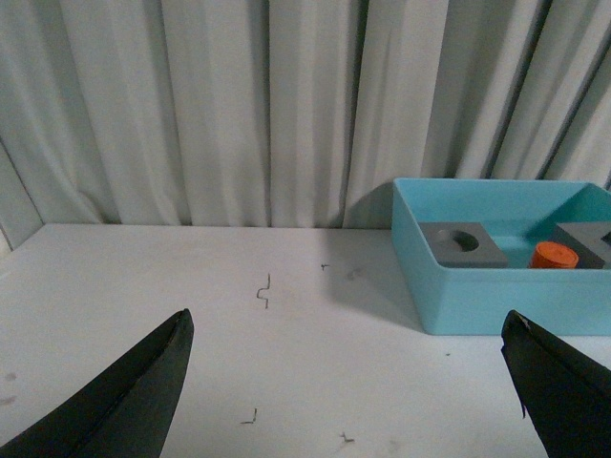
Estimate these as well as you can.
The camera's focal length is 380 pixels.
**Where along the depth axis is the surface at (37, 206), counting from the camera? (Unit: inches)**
24.7in

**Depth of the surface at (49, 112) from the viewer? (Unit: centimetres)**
53.4cm

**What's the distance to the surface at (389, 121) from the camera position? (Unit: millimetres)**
531mm

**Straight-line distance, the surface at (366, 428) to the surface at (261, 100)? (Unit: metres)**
0.426m

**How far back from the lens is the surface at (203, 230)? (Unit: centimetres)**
64.0cm

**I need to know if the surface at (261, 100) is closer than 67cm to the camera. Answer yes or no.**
yes

